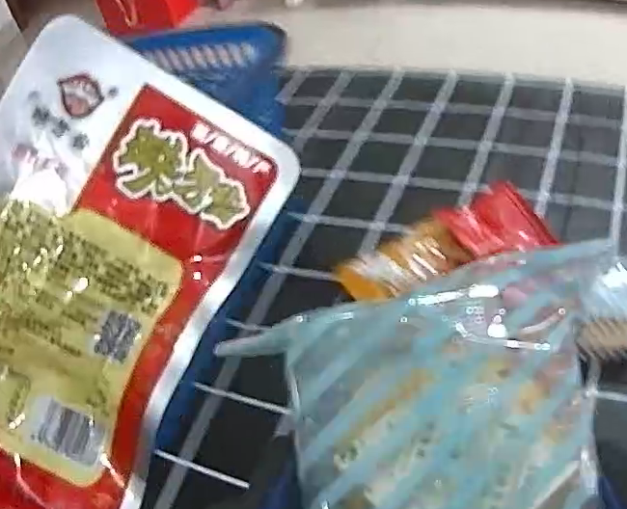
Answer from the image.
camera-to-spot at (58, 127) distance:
148mm
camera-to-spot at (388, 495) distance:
99mm
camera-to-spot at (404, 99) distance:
485mm
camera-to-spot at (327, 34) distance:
1592mm
